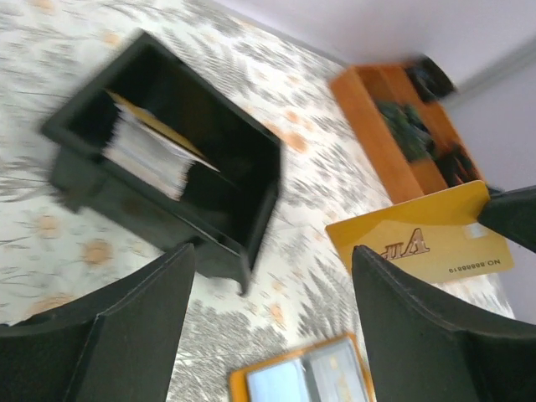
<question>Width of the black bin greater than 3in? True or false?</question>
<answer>True</answer>
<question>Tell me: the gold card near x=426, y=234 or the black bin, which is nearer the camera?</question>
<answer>Looks like the gold card.</answer>
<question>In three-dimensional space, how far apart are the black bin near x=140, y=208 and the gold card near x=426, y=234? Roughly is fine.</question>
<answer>Close to 7in.</answer>
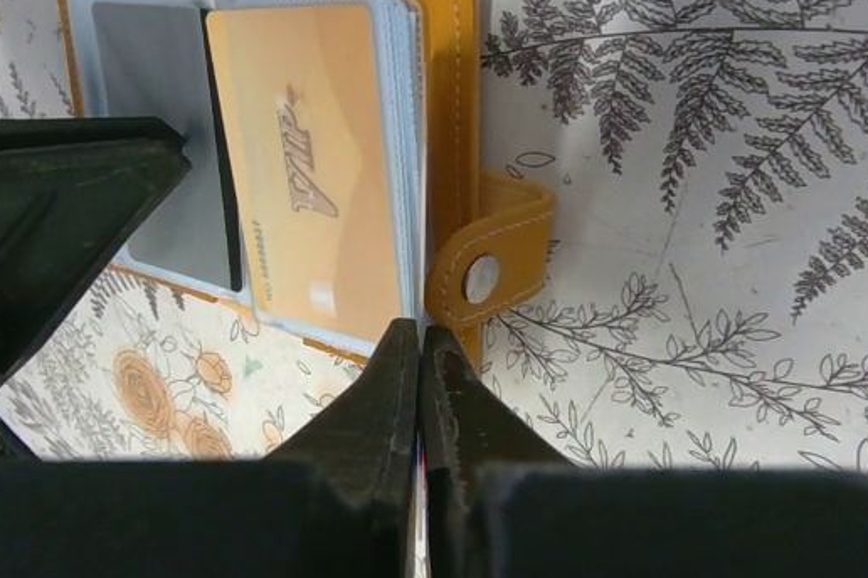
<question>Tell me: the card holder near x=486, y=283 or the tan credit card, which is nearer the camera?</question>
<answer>Looks like the card holder.</answer>
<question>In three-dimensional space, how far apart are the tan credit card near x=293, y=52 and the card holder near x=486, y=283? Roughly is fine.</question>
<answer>Close to 3in.</answer>
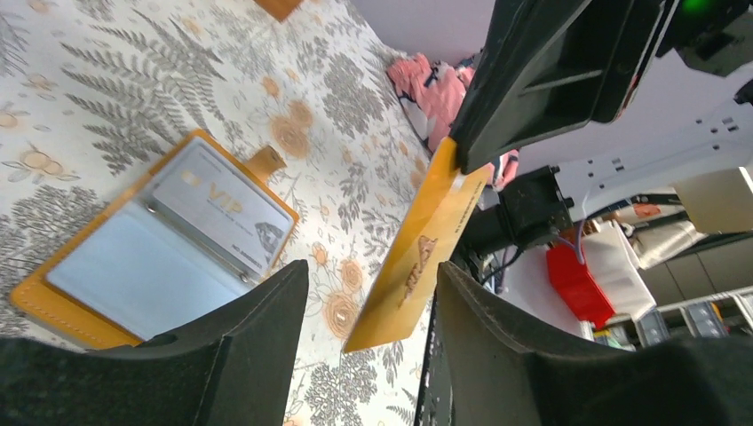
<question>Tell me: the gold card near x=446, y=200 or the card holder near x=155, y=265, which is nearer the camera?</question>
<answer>Looks like the gold card.</answer>
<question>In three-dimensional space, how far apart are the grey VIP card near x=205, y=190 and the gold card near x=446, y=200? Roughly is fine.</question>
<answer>Close to 7in.</answer>
